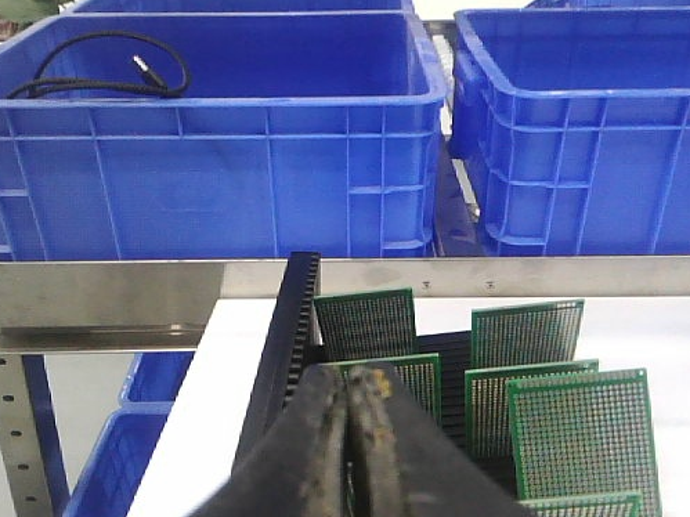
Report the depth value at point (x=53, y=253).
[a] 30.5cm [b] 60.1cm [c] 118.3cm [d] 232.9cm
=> b
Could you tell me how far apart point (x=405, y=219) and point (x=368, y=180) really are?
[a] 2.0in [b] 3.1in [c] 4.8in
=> a
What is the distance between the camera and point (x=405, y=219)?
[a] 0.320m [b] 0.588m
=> b
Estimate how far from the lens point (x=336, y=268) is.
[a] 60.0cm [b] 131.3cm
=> a
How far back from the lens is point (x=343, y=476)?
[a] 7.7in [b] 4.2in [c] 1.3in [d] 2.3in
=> b
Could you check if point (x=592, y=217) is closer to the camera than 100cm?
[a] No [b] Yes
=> b
